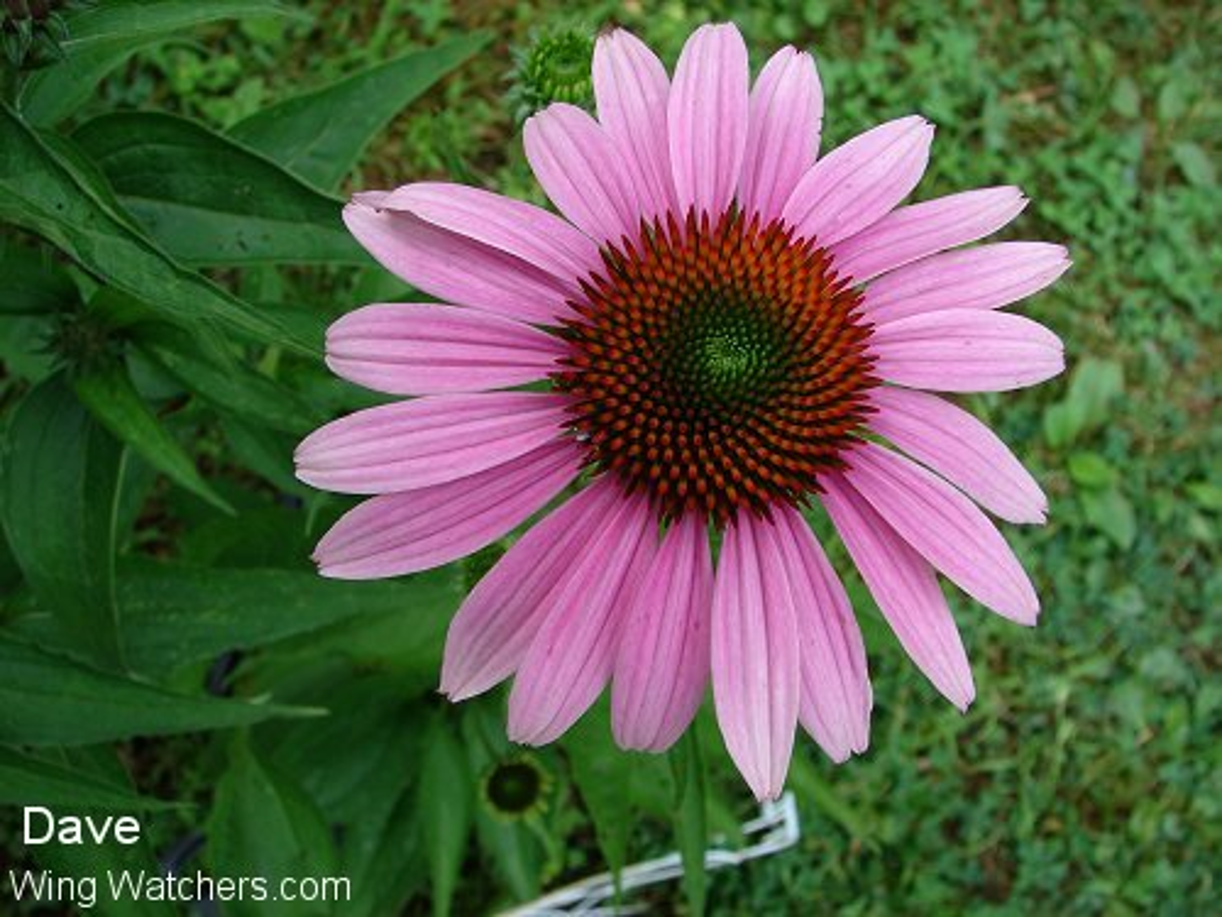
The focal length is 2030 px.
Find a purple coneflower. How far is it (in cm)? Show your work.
Location: (692, 407)
Edges: (318, 546), (1059, 275)
Span in pixels = √((1059 - 318)² + (546 - 275)²) = 789 px
Physical span ≈ 11.1 cm
Depth = focal length · physical span / span in pixels = 2030 · 11.1 / 789 = 28.6 cm
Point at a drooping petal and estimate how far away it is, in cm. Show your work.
Location: (756, 654)
Edges: (746, 512), (763, 798)
Span in pixels = √((763 - 746)² + (798 - 512)²) = 287 px
Physical span ≈ 3.9 cm
Depth = focal length · physical span / span in pixels = 2030 · 3.9 / 287 = 27.6 cm
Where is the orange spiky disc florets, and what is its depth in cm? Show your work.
Location: (717, 365)
Edges: (565, 338), (866, 390)
Span in pixels = √((866 - 565)² + (390 - 338)²) = 305 px
Physical span ≈ 4.3 cm
Depth = focal length · physical span / span in pixels = 2030 · 4.3 / 305 = 28.6 cm
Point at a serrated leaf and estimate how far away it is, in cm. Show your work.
Location: (213, 194)
Edges: (76, 133), (367, 262)
Span in pixels = √((367 - 76)² + (262 - 133)²) = 318 px
Physical span ≈ 4.6 cm
Depth = focal length · physical span / span in pixels = 2030 · 4.6 / 318 = 29.4 cm
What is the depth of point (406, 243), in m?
0.270
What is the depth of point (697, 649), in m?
0.282
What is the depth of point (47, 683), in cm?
29.8
